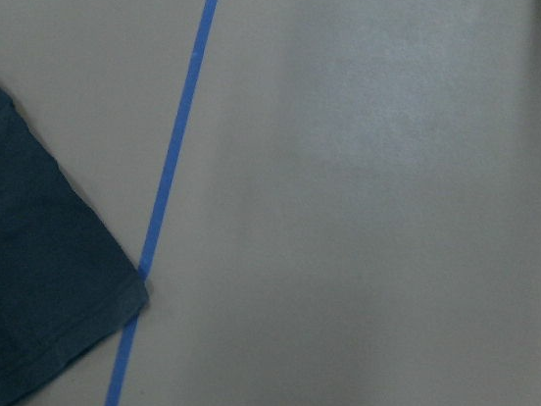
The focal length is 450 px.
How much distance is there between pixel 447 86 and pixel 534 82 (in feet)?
0.20

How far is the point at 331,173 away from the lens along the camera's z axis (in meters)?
0.33

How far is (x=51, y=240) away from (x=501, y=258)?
1.069ft

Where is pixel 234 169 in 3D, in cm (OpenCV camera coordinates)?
(-2.7, -2.6, 34.2)

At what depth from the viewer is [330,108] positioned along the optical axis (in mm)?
343

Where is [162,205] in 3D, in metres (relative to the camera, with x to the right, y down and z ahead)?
(-0.083, 0.002, 0.344)

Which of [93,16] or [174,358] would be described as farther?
[93,16]

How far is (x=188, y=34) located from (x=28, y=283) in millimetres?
233

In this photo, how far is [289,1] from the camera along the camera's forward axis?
0.37 m

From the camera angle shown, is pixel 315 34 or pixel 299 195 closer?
pixel 299 195

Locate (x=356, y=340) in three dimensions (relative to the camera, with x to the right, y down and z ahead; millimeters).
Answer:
(57, 92, 302)

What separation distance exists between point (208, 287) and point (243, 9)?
0.737ft

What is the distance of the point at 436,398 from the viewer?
0.29 metres

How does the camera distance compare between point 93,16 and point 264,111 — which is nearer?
point 264,111

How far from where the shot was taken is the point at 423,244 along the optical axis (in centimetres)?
31.1

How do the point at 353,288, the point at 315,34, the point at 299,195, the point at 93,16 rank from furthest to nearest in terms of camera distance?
the point at 93,16 → the point at 315,34 → the point at 299,195 → the point at 353,288

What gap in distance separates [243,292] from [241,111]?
5.45 inches

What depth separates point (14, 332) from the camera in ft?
1.10

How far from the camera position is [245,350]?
1.019 feet

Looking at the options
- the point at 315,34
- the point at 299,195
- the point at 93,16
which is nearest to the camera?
the point at 299,195

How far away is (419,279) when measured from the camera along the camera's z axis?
1.004 ft

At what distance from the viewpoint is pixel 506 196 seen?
31.2cm

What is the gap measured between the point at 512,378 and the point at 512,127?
0.17 metres
